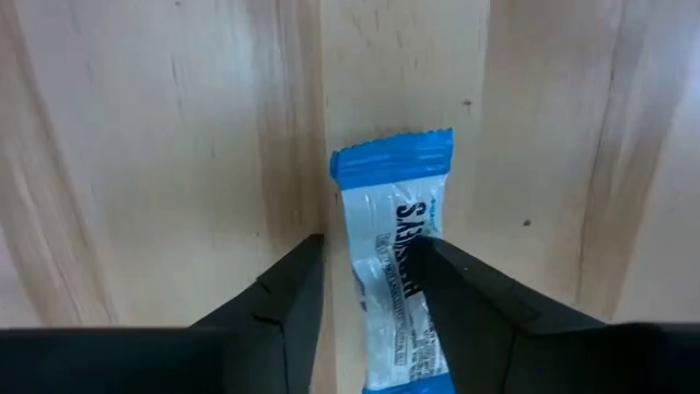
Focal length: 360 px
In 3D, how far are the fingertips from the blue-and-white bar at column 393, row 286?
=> I estimate 0.5 in.
